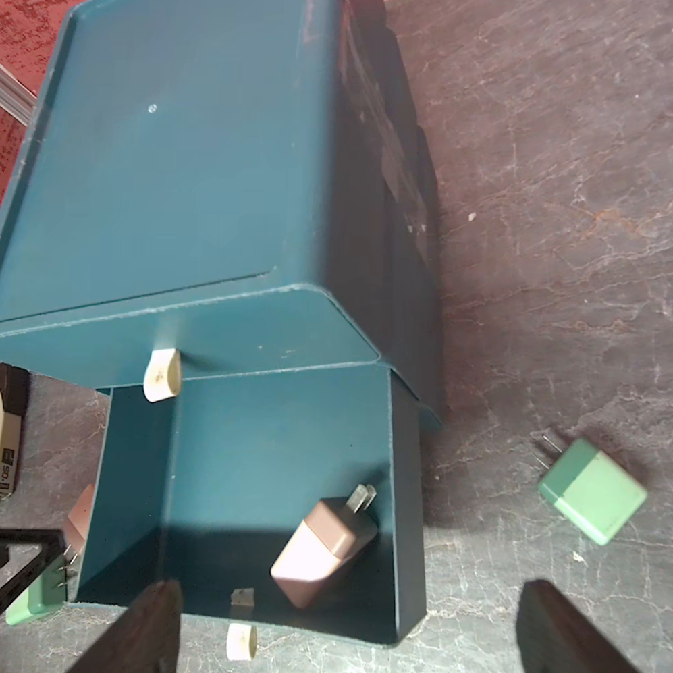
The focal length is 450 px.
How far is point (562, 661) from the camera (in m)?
0.077
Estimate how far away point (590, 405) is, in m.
0.303
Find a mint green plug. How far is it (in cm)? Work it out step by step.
Location: (590, 490)
Opposite edges: (568, 518), (615, 462)
Apparent size = √((615 - 568)² + (518 - 462)²) = 73 px
Physical size ≈ 4.0 cm
Distance = focal length · physical size / apparent size = 450 · 4.0 / 73 = 24.7 cm
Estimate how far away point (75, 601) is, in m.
0.245
